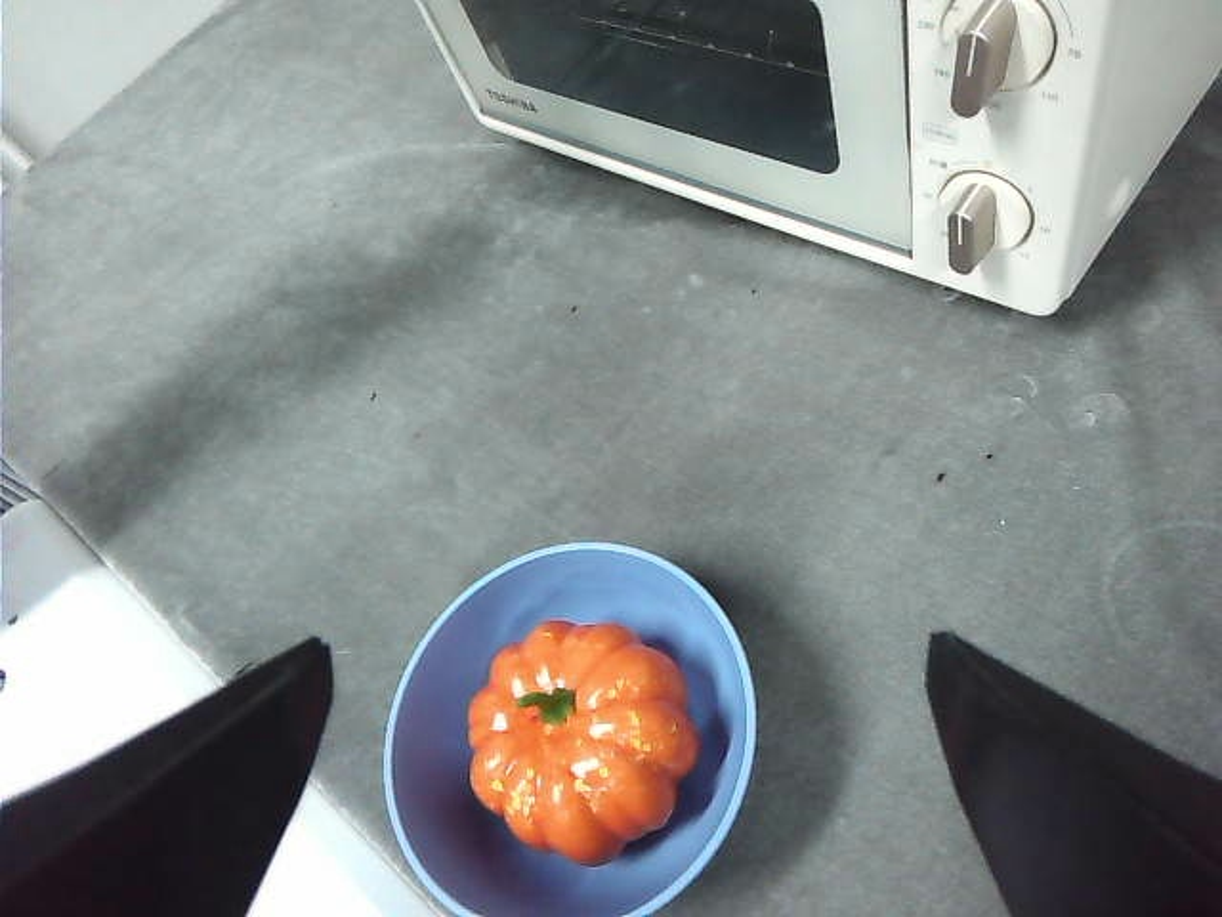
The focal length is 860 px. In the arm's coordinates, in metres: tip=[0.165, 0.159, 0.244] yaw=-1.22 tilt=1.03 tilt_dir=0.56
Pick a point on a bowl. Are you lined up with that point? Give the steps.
Bowl: at (461, 849)
Going straight down, the gripper lands at: (833, 906)
Gap right in the picture ~ -0.123 m
Gap up in the picture ~ 0.016 m
Picture right, in the arm's axes = (cos(yaw), sin(yaw)) = (cos(-1.22), sin(-1.22)) = (0.344, -0.939)
Picture up, in the arm's axes = (-sin(yaw), cos(yaw)) = (0.939, 0.344)
Move = gap right * picture right + gap up * picture up = -0.123 * (0.344, -0.939) + 0.016 * (0.939, 0.344) = (-0.027, 0.121) m
New position = tip + move = (0.165, 0.159) + (-0.027, 0.121) = (0.138, 0.280) m
Length of the move = sqrt((-0.027)**2 + 0.121**2) = 0.124 m
Lined up (within 0.02 m)? 0.124 >= 0.02, so no
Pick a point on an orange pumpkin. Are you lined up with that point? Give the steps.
Orange pumpkin: at (583, 736)
Going straight down, the gripper lands at: (833, 906)
Gap right in the picture ~ -0.069 m
Gap up in the picture ~ 0.044 m
Picture right, in the arm's axes = (cos(yaw), sin(yaw)) = (cos(-1.22), sin(-1.22)) = (0.344, -0.939)
Picture up, in the arm's axes = (-sin(yaw), cos(yaw)) = (0.939, 0.344)
Move = gap right * picture right + gap up * picture up = -0.069 * (0.344, -0.939) + 0.044 * (0.939, 0.344) = (0.018, 0.080) m
New position = tip + move = (0.165, 0.159) + (0.018, 0.080) = (0.183, 0.239) m
Length of the move = sqrt(0.018**2 + 0.080**2) = 0.082 m
Lined up (within 0.02 m)? 0.082 >= 0.02, so no
